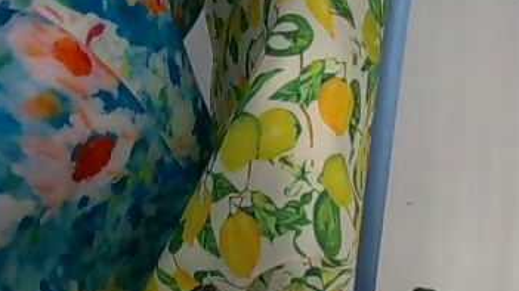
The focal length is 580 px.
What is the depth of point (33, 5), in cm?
19.7
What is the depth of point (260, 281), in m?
0.193
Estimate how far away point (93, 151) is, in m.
0.212
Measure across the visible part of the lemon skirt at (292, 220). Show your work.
True size: about 6.9 cm
Opposite edges: (187, 208), (360, 228)
Size in pixels = sqrt((360 - 187)^2 + (228 - 208)^2) = 174 px
